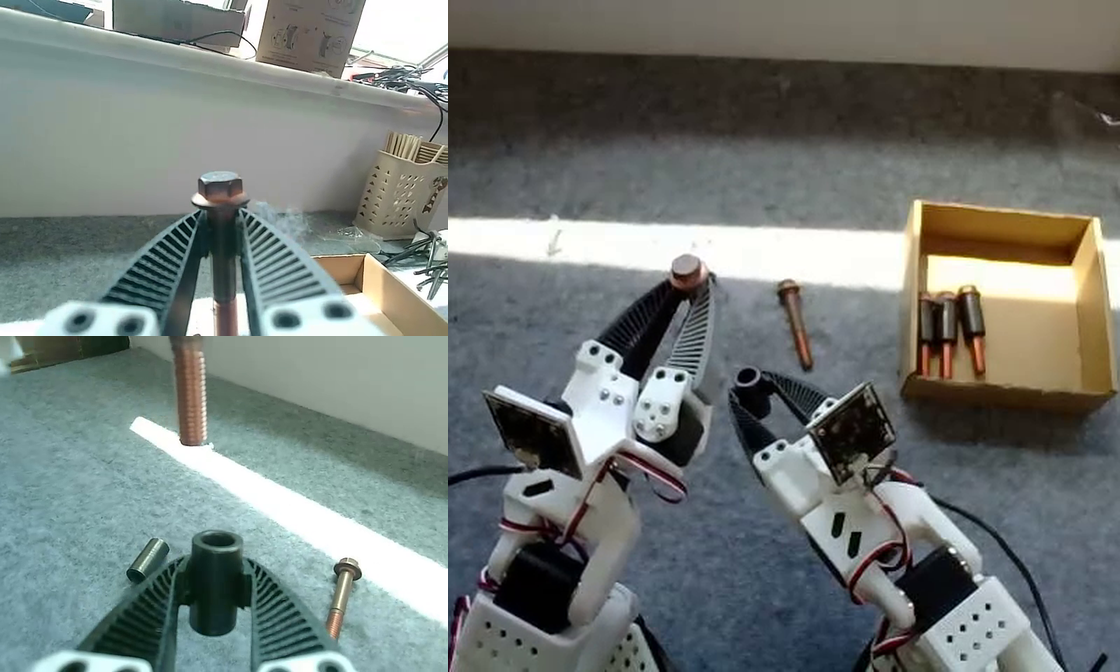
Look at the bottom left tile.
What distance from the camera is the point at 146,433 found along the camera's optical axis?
0.41 m

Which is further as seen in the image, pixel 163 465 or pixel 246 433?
pixel 246 433

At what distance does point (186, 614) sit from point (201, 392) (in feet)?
0.54

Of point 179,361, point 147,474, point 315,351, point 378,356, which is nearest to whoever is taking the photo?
point 179,361

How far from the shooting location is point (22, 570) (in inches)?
9.35

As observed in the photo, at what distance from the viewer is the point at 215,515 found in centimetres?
29.3

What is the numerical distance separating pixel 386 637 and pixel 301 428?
29.6cm

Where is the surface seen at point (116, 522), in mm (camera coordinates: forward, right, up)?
(281, -102, -16)

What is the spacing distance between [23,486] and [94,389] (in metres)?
0.26

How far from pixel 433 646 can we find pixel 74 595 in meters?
0.25

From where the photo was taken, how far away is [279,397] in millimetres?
512

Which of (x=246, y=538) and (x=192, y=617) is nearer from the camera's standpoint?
(x=192, y=617)

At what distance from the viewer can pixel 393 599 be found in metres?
0.23

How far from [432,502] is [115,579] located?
311 mm

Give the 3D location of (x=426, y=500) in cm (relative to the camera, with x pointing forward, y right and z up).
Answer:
(32.6, 20.0, 0.4)

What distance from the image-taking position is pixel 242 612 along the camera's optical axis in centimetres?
22.0

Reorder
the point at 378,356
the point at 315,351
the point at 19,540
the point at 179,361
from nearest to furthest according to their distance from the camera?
the point at 179,361 → the point at 19,540 → the point at 378,356 → the point at 315,351

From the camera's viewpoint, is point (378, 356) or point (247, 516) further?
point (378, 356)

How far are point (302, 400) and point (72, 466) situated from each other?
33.9 cm

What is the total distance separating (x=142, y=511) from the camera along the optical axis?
0.961 ft

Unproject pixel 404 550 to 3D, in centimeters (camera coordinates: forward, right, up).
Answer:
(27.2, 14.8, -4.0)

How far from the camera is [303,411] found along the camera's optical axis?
476mm

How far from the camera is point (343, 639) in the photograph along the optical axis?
20.9 cm
